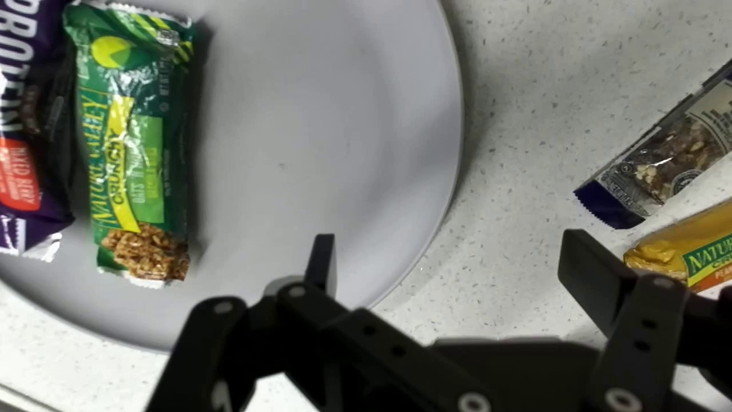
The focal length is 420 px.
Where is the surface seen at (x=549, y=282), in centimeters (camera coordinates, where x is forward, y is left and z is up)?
(27.0, -11.6, -5.2)

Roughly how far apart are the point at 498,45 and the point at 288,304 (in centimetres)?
16.6

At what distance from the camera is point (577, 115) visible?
224mm

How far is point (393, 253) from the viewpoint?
0.238 m

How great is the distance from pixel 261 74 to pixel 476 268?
169mm

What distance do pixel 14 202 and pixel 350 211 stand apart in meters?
0.157

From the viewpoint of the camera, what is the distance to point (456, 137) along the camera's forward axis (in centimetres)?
20.6

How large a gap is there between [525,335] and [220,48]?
0.258 meters

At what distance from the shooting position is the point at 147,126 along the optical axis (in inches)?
7.11

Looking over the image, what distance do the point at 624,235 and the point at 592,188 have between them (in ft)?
0.154

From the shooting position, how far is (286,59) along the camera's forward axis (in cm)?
19.9

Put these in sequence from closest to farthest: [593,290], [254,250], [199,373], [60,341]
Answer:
[199,373], [593,290], [254,250], [60,341]

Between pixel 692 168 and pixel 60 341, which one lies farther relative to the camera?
pixel 60 341

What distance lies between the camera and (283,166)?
0.221m

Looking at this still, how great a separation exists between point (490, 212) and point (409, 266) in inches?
2.29

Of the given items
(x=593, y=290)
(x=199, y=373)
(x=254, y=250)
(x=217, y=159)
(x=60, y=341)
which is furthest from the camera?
(x=60, y=341)

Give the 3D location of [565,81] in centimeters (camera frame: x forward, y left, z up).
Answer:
(21.6, -10.1, 6.2)

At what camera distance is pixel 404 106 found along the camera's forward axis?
209mm

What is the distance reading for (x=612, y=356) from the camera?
0.259ft

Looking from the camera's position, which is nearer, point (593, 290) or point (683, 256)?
point (593, 290)

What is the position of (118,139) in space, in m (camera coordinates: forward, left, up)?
(0.182, 0.109, 0.027)

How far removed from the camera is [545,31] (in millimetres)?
205

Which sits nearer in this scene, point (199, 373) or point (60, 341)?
point (199, 373)
